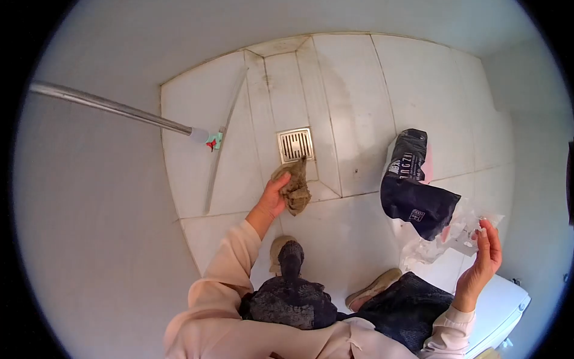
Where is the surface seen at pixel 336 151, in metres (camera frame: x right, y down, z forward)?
(0.139, -0.080, 0.509)

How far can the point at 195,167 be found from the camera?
1.799 feet

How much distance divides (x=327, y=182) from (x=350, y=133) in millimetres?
157

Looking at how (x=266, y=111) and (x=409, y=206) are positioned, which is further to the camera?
(x=266, y=111)

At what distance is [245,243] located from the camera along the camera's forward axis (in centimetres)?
37.2

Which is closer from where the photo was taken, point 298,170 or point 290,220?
point 298,170

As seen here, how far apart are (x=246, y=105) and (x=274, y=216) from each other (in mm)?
329

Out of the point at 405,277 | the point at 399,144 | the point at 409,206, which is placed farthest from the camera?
the point at 405,277

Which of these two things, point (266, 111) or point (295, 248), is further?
point (266, 111)

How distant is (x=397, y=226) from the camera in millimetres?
260

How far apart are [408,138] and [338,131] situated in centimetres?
19.7

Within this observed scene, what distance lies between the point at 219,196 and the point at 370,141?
0.490 meters

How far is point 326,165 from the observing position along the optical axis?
520 mm

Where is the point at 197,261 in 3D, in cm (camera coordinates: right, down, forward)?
(-35.2, 31.2, 61.4)

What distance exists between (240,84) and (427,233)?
1.897ft

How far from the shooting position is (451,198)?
185 mm

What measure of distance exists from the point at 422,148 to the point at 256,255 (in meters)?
0.460

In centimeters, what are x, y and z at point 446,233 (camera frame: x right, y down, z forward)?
(26.0, 8.8, 21.4)

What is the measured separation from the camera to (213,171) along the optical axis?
21.44 inches

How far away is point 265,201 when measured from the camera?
0.422 m

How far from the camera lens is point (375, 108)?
478mm

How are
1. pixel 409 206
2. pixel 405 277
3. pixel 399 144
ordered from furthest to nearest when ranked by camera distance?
1. pixel 405 277
2. pixel 399 144
3. pixel 409 206

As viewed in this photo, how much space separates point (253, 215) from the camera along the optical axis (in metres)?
0.421
